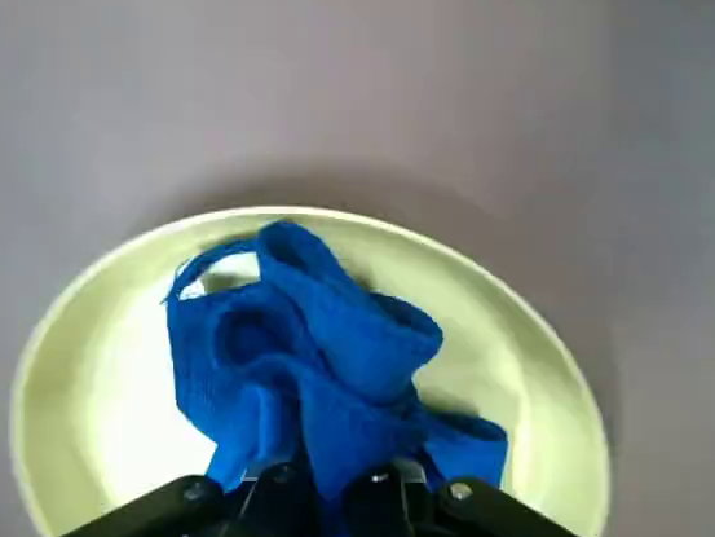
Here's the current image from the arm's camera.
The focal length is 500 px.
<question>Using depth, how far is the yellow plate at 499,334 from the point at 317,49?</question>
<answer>0.098 m</answer>
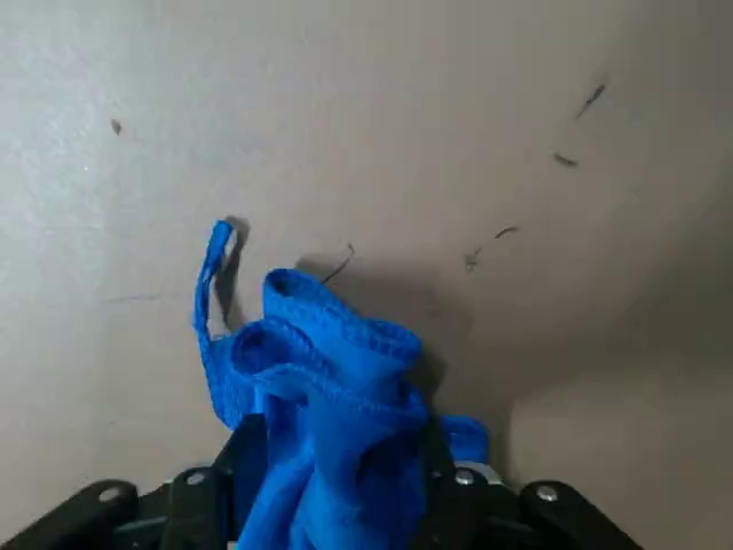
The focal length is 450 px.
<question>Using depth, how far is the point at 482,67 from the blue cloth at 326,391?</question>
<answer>0.103 m</answer>
